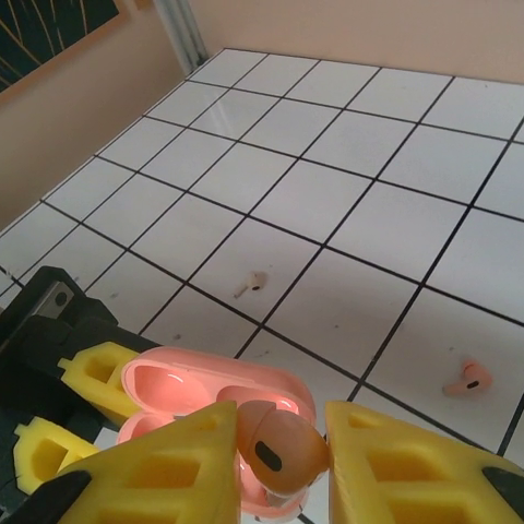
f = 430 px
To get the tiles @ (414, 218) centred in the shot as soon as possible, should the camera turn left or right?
right
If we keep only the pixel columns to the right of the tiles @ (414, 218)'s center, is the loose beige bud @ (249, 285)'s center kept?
no
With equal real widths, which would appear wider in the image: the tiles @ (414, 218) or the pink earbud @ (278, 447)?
the pink earbud
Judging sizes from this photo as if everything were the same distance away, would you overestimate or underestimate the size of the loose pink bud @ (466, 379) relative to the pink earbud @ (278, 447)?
underestimate
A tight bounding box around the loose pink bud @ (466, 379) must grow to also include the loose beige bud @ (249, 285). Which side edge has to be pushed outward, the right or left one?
left
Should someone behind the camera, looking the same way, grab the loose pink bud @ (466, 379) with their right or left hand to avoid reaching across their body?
right
